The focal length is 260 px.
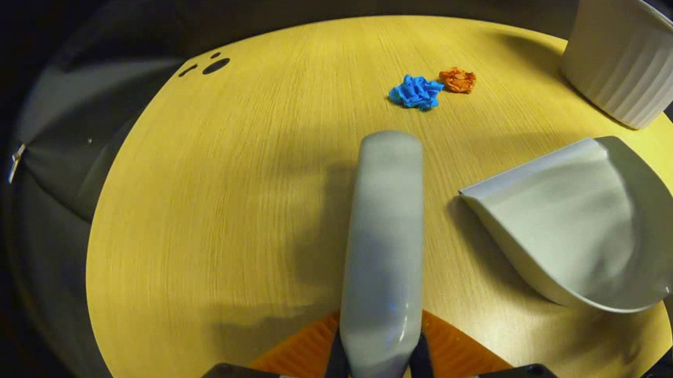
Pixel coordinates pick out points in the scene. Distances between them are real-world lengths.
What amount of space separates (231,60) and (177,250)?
0.368m

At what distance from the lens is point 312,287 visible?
153 millimetres

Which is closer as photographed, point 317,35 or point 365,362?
point 365,362

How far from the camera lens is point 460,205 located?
0.165 m

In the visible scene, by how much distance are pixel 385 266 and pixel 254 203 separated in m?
0.132

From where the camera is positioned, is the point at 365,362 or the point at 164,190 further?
the point at 164,190

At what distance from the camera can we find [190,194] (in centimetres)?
22.2

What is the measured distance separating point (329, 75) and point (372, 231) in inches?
9.52

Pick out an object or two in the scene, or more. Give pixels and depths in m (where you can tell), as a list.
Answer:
- wooden desktop [227, 194]: 0.210 m
- broom [383, 234]: 0.111 m
- dustpan [581, 226]
- garbage bin [626, 68]

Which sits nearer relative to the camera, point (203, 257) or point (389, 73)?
point (203, 257)

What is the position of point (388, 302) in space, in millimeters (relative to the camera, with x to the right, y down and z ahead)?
(21, 54, 94)

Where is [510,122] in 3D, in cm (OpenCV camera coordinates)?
(16.8, -8.0, 19.9)

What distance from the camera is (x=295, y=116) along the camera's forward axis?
24.3cm

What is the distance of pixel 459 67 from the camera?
0.838 feet

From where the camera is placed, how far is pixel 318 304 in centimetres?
14.6

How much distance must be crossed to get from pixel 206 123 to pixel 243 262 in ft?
0.687

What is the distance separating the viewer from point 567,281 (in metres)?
0.113

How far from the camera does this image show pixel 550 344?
0.304 ft
